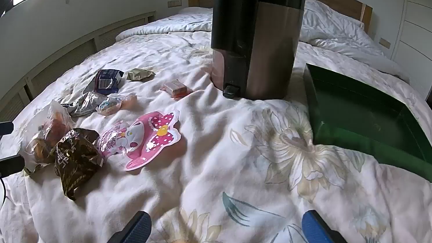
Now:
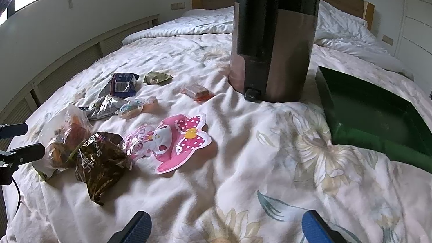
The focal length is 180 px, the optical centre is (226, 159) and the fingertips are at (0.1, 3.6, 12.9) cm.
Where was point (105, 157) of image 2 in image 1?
[79, 153]
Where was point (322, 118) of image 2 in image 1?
[304, 116]
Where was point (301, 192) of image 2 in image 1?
[273, 195]
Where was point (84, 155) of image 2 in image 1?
[60, 151]
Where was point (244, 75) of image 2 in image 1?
[223, 71]
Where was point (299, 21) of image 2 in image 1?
[283, 16]
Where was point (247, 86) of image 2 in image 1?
[226, 83]
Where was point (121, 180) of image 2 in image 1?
[94, 176]
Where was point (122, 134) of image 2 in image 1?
[99, 130]
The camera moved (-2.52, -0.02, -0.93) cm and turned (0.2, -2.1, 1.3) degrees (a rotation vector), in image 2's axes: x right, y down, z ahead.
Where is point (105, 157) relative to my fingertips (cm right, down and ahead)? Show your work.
Same point in image 1: (79, 153)
Lens distortion: too large to triangulate
Depth ≈ 16.2 cm
Right of the camera ≈ -13.1 cm
Down from the camera ≈ -0.2 cm
From the fingertips = (right, down, depth) − fingertips = (-13.1, -0.2, 16.2) − (0.1, 3.6, 12.9) = (-13.2, -3.8, 3.3) cm
If I closed now, would that point be between the fingertips? no
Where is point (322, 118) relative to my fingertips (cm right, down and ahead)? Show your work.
Same point in image 1: (304, 116)
Lens distortion: too large to triangulate
Depth ≈ 22.3 cm
Right of the camera ≈ 13.5 cm
Down from the camera ≈ -5.9 cm
From the fingertips = (right, down, depth) − fingertips = (13.5, -5.9, 22.3) − (0.1, 3.6, 12.9) = (13.4, -9.5, 9.4) cm
If I closed now, would that point be between the fingertips? no
